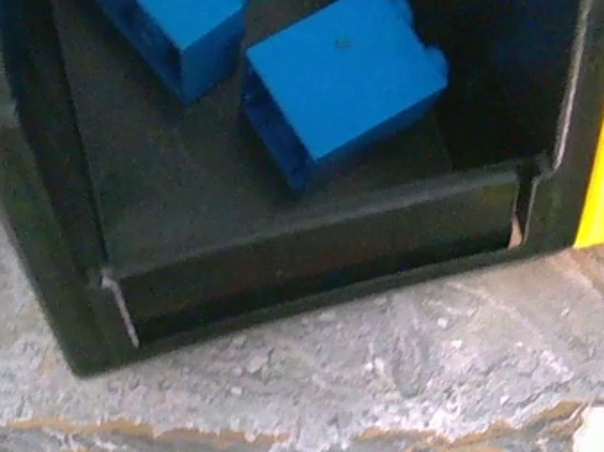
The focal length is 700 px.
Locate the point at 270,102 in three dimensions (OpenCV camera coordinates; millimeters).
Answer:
(-8, -29, 170)

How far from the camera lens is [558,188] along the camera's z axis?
15.7 centimetres

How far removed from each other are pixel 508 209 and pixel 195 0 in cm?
8.8

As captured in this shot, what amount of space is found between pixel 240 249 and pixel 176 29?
58 millimetres

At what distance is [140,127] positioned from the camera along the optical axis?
19.4 centimetres

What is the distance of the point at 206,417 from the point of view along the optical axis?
0.179 m

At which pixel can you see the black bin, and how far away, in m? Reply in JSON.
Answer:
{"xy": [56, 272], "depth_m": 0.130}

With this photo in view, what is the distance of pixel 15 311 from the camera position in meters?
0.179

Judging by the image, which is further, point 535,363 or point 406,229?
point 535,363

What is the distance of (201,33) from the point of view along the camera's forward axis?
0.168 m

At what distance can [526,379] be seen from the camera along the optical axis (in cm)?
19.2

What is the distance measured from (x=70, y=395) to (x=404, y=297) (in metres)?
0.093

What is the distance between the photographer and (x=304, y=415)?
0.182m

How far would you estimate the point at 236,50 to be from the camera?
190 millimetres

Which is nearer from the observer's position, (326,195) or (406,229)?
(406,229)

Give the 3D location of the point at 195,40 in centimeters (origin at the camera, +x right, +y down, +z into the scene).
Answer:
(-2.5, -4.4, 16.8)

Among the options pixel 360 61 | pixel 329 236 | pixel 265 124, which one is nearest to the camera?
pixel 329 236

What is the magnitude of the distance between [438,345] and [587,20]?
0.300 feet
